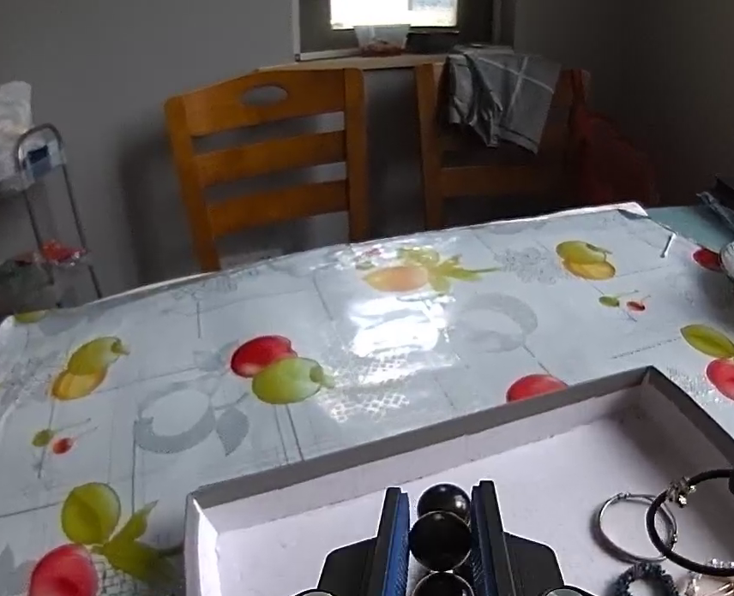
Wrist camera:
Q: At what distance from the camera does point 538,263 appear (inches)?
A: 20 in
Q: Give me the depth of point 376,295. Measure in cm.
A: 48 cm
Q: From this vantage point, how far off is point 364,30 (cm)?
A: 116 cm
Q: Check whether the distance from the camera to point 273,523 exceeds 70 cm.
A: nope
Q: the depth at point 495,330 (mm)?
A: 424 mm
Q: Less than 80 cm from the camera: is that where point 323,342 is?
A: yep
